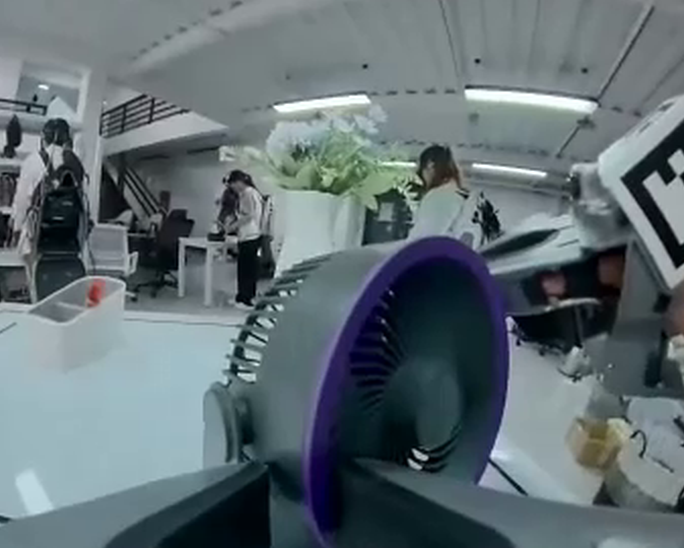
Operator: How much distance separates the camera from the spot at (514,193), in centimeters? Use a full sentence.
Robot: Relative to the camera, the spot at (514,193) sits at a depth of 531.5cm.
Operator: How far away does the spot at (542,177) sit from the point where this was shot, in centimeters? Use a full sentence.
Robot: In camera coordinates, the spot at (542,177) has a depth of 515.5cm.
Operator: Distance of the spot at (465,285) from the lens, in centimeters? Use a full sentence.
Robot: Relative to the camera, the spot at (465,285) sits at a depth of 13.9cm.
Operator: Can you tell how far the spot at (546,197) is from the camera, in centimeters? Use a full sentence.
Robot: From the lens, the spot at (546,197) is about 523.9cm away.
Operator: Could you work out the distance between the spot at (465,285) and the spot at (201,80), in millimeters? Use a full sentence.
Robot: A string stretched from the spot at (465,285) to the spot at (201,80) would measure 4572mm.
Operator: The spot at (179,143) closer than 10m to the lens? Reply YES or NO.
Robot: YES
